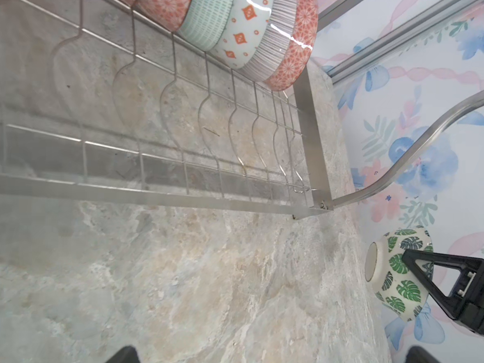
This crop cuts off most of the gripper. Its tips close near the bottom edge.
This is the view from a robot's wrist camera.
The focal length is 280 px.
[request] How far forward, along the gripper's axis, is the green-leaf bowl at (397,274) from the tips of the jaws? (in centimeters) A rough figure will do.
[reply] 21
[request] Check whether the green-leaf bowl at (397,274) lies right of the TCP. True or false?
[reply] true
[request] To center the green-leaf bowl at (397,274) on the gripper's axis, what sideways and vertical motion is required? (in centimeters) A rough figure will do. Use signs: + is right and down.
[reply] (15, 14)
